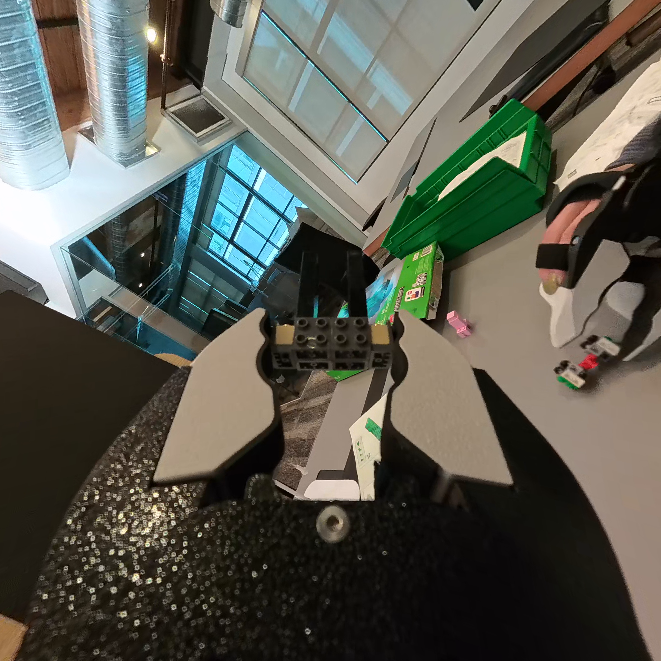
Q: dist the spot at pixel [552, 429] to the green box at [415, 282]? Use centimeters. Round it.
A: 33
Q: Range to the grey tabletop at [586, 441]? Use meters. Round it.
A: 0.24
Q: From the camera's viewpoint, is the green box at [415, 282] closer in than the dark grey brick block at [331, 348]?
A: nope
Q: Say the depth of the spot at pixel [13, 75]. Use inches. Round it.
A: 65
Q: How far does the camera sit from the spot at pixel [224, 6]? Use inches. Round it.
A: 103
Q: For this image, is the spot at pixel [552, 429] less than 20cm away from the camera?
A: nope
